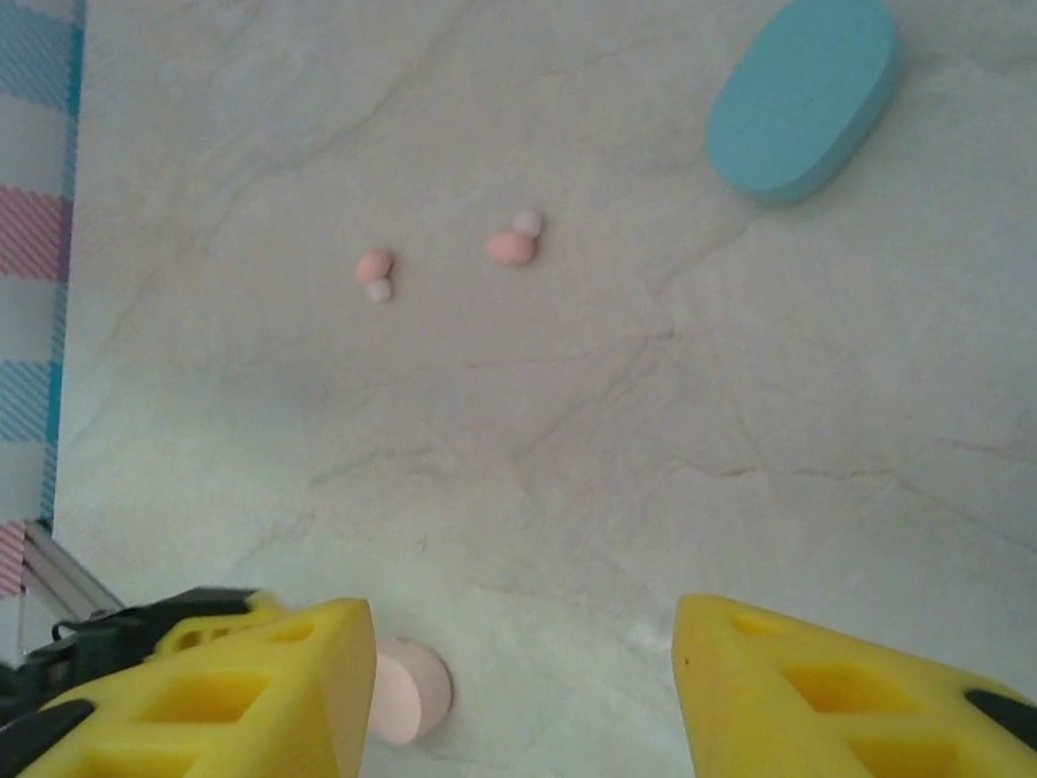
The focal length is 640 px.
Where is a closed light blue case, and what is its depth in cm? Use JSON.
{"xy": [802, 94], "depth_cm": 18.2}
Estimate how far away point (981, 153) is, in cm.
17.6
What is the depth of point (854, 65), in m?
0.17
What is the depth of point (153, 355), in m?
0.50
